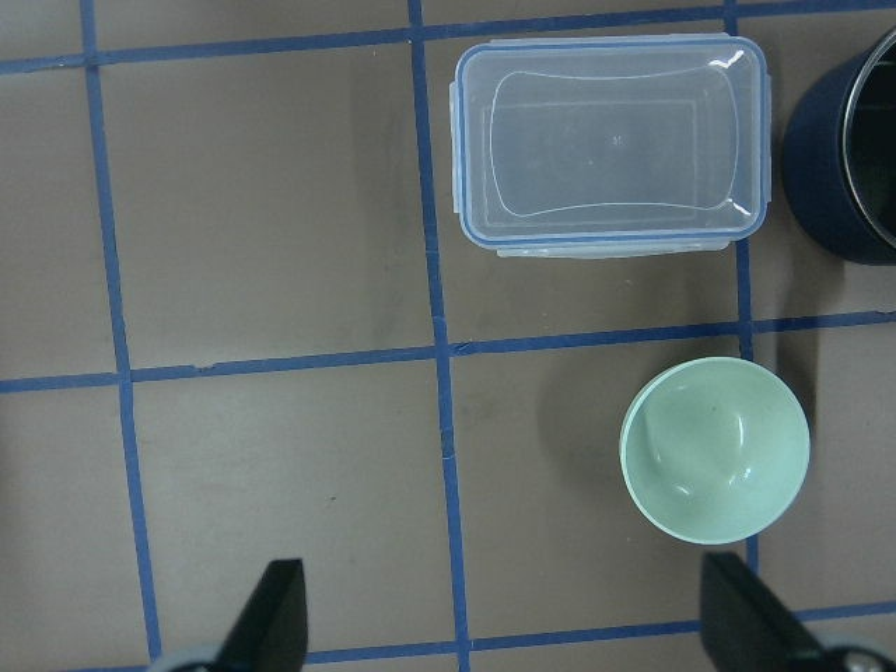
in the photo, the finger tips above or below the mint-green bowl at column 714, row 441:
Below.
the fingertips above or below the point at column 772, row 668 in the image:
Above.
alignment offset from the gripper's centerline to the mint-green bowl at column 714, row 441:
Right by 7.5 inches and down by 2.4 inches.
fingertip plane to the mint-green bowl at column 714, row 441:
13.4 inches.
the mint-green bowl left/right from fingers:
Right by 7.5 inches.
